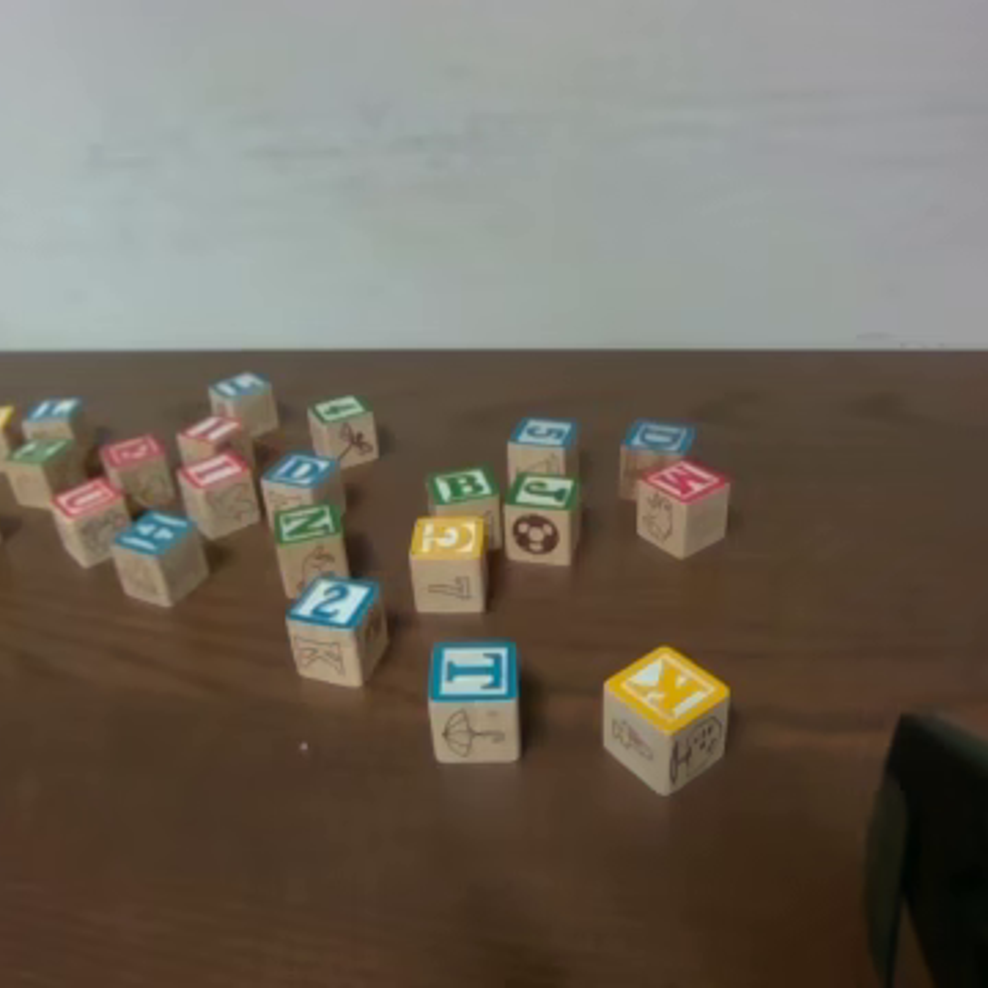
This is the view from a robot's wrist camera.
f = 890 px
Should a gripper that must stay clear of the yellow block at x=665, y=717 avoid moving right from the blue block at x=476, y=687, as seen by the camera?
A. yes B. no
Answer: A
Reading the objects left to right like words in a sentence, does the yellow block at x=665, y=717 come before or after the blue block at x=476, y=687?
A. before B. after
Answer: B
